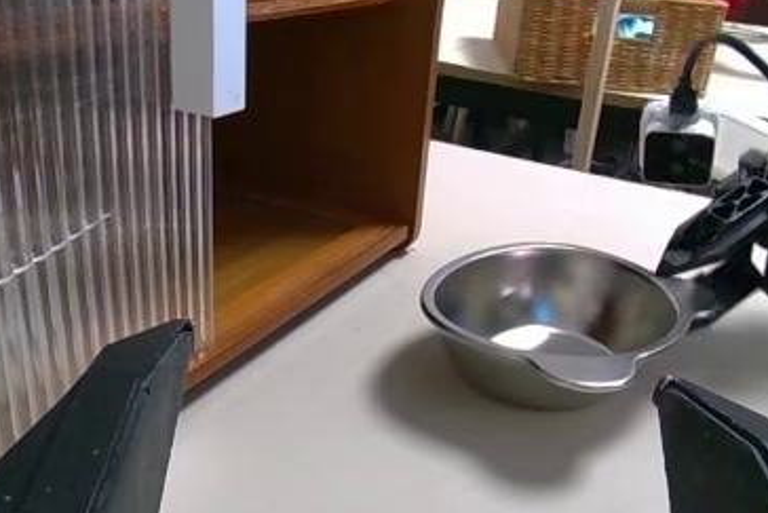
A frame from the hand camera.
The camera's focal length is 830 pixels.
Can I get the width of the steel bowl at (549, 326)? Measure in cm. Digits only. 11
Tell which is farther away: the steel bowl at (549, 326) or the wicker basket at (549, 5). wicker basket
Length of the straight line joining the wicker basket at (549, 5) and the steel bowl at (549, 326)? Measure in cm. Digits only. 74
